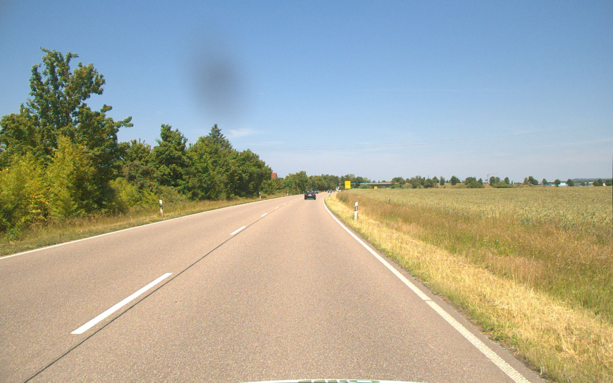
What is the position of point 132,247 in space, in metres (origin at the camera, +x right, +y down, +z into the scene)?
(-4.66, 1.45, 13.39)

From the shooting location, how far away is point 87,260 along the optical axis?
35.5 ft

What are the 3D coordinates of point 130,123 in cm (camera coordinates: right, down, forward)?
(-982, -332, 2787)

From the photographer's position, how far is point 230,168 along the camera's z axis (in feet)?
219

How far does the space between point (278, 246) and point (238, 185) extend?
61.9 metres

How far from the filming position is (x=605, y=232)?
1370 cm

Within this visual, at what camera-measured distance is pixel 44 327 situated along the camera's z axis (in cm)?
566

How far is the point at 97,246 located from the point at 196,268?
4875 mm

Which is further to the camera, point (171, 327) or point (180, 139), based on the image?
point (180, 139)

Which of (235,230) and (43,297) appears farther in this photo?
(235,230)

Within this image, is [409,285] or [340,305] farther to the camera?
[409,285]

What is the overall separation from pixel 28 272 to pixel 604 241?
12.9 m

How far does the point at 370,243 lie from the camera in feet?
49.1

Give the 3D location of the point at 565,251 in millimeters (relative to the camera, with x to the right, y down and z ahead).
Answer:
(5609, 1334, 11382)

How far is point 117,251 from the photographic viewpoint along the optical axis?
12.3 metres

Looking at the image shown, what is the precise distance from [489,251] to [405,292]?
497cm

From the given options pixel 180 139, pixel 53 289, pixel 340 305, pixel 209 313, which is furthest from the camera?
pixel 180 139

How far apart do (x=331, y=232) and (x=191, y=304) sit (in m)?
12.0

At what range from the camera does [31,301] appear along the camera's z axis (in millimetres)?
6862

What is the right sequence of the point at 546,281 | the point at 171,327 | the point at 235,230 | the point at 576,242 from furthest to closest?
1. the point at 235,230
2. the point at 576,242
3. the point at 546,281
4. the point at 171,327

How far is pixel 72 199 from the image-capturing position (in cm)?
2281

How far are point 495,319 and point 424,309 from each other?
1091 millimetres

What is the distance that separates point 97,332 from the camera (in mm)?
5509
